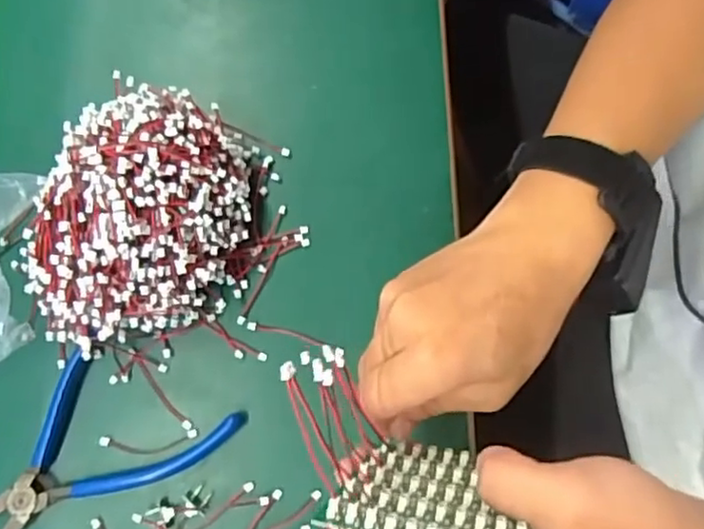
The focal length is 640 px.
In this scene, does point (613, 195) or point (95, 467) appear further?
point (95, 467)

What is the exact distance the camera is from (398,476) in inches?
11.00

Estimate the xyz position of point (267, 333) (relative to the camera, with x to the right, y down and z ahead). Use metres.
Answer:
(-0.049, 0.039, 0.378)

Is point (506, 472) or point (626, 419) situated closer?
point (506, 472)

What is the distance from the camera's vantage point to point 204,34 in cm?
40.9

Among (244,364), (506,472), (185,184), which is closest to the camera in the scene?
(506,472)

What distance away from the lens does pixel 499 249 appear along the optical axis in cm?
29.5

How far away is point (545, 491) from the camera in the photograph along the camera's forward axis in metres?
0.243

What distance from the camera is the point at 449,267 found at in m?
0.294

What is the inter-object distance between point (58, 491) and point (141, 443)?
5.0 cm

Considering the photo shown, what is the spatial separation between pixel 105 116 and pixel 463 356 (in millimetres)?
232

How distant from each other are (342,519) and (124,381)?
18.8cm

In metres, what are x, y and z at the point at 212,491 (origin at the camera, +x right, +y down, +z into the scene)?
(-0.078, 0.125, 0.369)

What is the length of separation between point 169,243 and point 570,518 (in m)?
0.228

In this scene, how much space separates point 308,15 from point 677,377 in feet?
1.199

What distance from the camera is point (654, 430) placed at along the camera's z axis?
0.490 meters

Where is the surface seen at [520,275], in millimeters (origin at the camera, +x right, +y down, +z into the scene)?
(75, 4, 285)

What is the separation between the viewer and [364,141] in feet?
1.333

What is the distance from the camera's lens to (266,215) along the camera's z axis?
1.282 feet

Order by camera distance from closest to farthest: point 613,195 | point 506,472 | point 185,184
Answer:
point 506,472
point 613,195
point 185,184

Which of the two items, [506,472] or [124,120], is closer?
[506,472]

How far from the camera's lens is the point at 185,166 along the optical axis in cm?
34.0

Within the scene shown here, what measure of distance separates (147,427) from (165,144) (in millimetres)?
162
